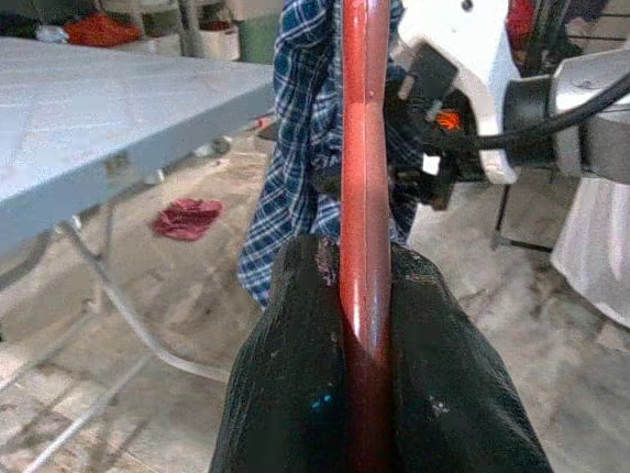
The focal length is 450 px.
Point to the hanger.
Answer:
(364,138)

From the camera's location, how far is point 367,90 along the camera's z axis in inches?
3.47

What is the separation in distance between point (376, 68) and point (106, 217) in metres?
0.871

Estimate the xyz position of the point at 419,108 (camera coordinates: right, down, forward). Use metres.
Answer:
(0.048, -0.059, 0.204)

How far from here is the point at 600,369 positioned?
3.505 ft

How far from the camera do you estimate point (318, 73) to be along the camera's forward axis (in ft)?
0.991

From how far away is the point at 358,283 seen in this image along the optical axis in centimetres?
7.1

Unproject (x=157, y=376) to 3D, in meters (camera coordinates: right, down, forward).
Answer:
(-0.371, 0.332, 1.066)

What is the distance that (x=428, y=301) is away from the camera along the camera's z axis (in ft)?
0.229

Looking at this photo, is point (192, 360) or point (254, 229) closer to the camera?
point (254, 229)

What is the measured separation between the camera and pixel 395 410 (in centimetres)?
6.1

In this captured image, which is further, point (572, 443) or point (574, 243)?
point (574, 243)

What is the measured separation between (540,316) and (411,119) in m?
1.189

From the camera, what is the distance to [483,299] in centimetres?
127.4

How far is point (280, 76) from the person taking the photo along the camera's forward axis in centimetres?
31.1

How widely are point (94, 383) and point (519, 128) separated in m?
1.104

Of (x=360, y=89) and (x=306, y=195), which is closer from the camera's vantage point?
(x=360, y=89)

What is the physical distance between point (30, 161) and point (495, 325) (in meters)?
1.118
